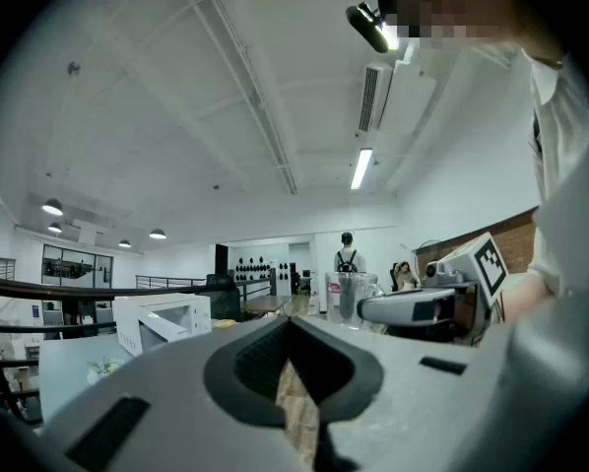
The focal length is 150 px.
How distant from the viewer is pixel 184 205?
13.828ft

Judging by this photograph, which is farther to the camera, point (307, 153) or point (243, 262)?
point (243, 262)

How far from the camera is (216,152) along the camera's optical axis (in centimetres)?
246.8

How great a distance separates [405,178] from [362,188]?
115.4cm

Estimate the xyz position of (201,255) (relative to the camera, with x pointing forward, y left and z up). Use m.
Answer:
(4.594, 3.222, -0.667)

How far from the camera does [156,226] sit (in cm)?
456.0

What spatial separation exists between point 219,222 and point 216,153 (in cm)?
231.7

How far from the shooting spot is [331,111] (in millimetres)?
1873

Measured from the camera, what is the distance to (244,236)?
4.128 meters

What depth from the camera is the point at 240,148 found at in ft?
8.583

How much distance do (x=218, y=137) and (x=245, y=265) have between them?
4.700 metres

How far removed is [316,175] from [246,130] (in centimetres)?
194.9

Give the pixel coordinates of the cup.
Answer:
(348, 294)

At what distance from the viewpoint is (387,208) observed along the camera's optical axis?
3741 mm

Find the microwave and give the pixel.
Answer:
[159,320]

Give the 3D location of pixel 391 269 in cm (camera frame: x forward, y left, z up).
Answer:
(335.6, -247.9, -83.8)

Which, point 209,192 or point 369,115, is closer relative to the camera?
point 369,115

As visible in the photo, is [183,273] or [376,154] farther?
[183,273]

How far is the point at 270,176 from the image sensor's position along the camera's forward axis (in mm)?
3613
